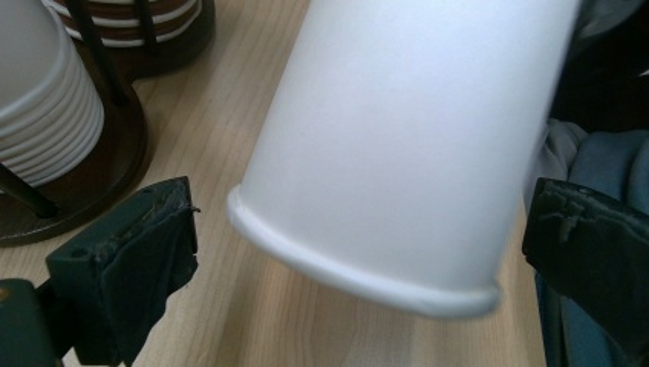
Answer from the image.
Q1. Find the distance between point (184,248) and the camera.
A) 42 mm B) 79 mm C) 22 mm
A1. B

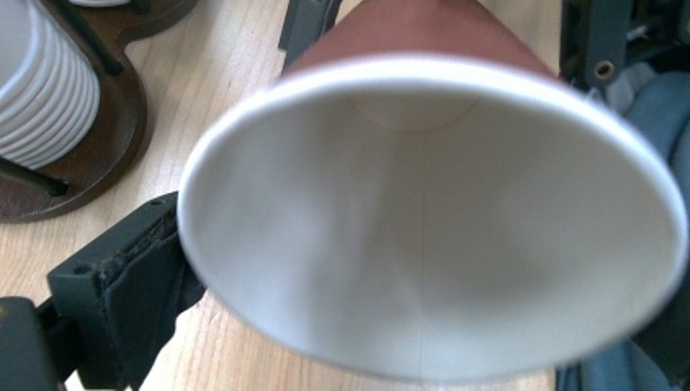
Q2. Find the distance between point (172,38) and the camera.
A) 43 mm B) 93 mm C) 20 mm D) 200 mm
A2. D

